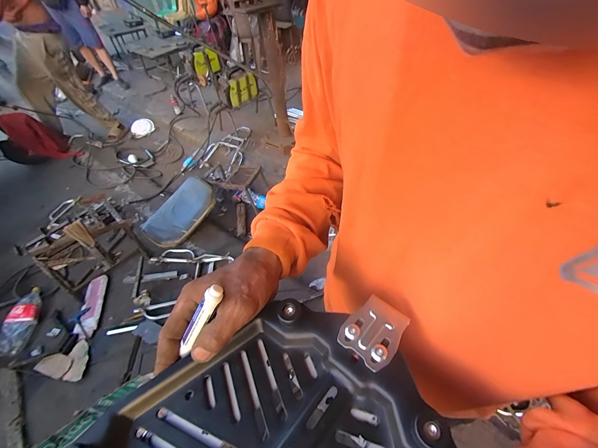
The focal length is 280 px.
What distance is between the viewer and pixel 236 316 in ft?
0.77

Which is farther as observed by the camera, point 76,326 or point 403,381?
point 76,326

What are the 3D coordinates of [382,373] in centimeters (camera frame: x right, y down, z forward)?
(6.5, 11.6, 21.5)

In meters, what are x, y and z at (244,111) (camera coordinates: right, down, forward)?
(-0.504, -1.049, 2.572)

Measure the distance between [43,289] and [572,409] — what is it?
80.72 inches

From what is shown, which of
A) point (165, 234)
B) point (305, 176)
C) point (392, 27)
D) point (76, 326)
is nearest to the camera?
point (392, 27)

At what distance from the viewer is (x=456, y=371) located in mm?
237

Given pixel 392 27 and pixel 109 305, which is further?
pixel 109 305

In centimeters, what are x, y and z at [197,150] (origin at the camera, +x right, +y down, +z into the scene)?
(-88.3, -64.3, 241.9)

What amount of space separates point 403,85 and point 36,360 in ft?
5.74

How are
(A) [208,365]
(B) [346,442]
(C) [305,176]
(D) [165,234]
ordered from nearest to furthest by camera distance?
(B) [346,442], (A) [208,365], (C) [305,176], (D) [165,234]

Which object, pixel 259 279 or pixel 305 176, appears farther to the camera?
pixel 305 176

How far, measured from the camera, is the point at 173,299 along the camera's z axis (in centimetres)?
140.7

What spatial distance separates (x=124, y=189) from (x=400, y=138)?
2464mm

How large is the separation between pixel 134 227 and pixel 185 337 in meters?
1.77

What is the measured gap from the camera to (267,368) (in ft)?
0.81

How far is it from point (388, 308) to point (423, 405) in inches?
2.89

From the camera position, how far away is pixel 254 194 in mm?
1993

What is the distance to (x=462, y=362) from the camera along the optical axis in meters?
0.23

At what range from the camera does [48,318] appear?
1.36 meters

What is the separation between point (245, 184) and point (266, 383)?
1614mm

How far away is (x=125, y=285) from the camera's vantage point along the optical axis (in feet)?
4.76

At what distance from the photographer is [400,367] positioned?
21.4 cm
